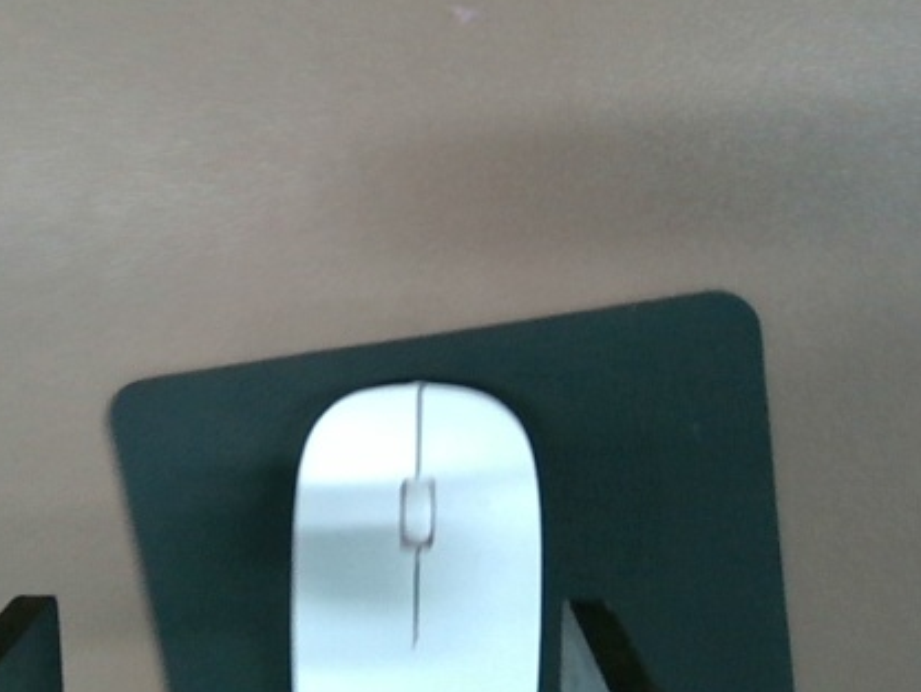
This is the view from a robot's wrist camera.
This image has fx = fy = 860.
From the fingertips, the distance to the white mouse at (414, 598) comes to 0.04 m.
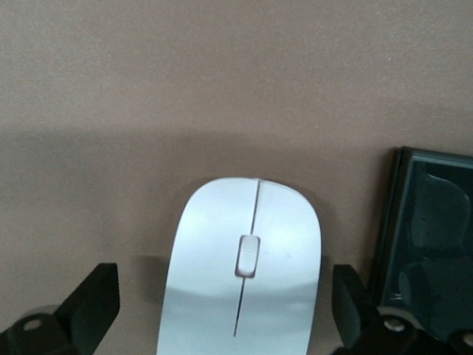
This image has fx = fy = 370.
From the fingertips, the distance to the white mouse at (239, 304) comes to 0.04 m.
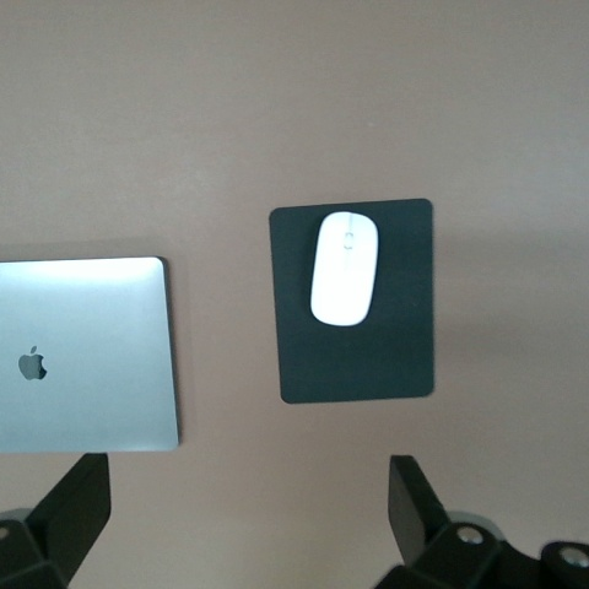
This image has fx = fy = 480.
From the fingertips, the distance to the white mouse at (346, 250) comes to 0.32 m.
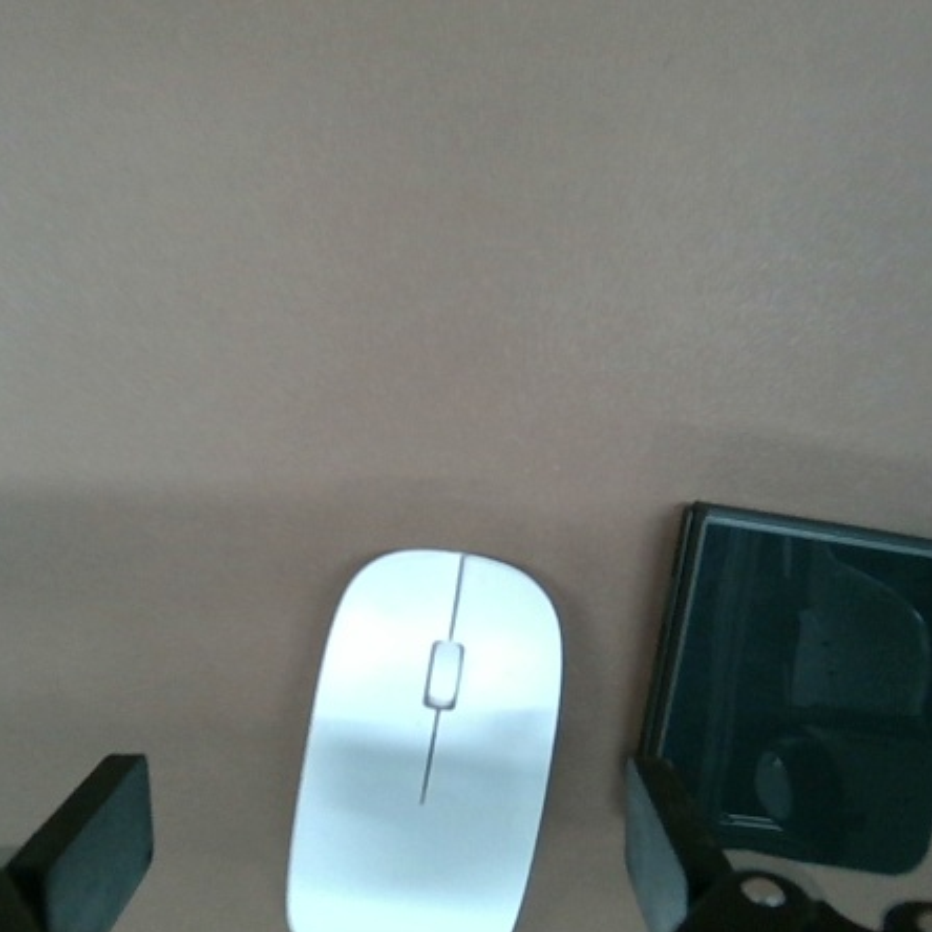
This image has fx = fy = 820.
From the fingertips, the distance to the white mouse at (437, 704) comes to 0.03 m.
